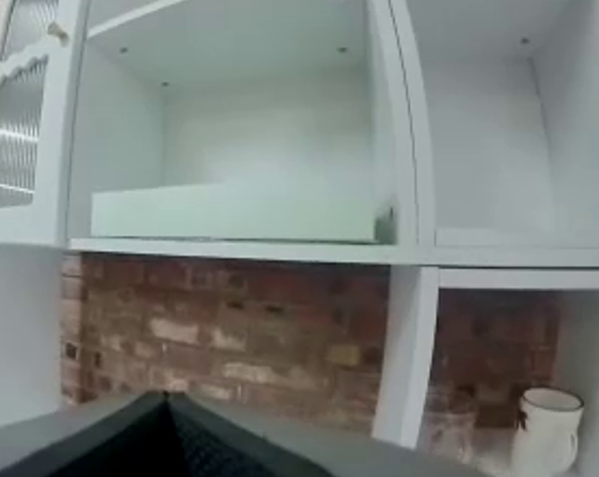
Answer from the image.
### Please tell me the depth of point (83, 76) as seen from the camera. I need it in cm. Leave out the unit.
36.6

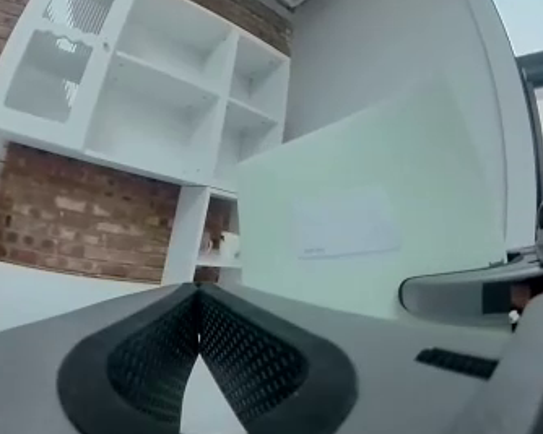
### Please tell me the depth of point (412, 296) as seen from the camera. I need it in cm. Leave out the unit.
17.9

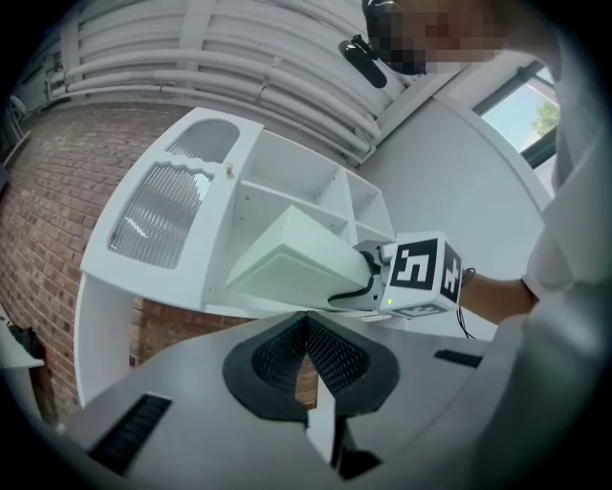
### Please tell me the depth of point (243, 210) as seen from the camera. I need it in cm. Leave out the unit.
45.9

